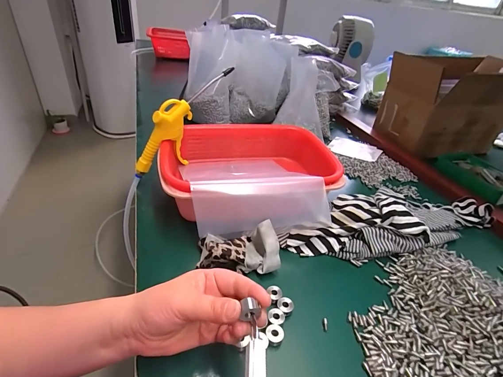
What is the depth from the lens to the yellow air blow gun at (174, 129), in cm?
49.7
